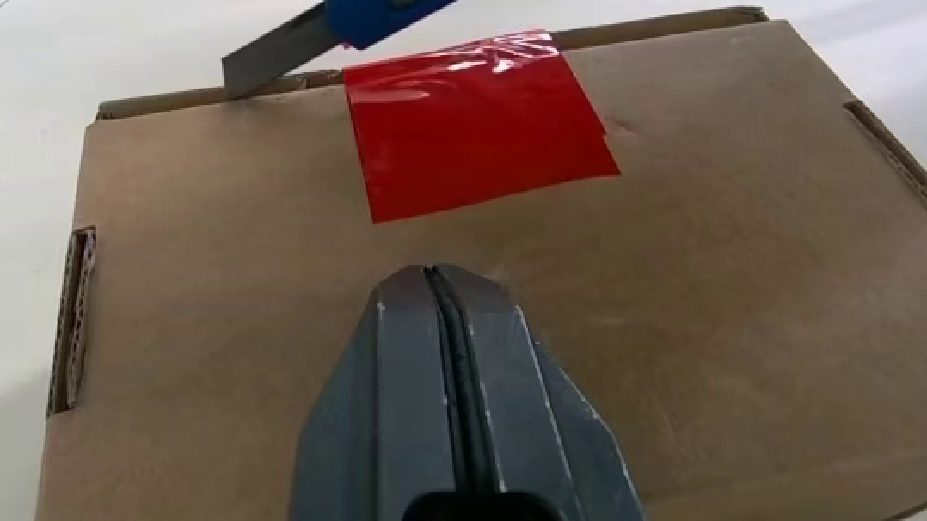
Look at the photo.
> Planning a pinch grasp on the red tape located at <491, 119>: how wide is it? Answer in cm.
4.8
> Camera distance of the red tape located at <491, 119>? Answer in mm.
136
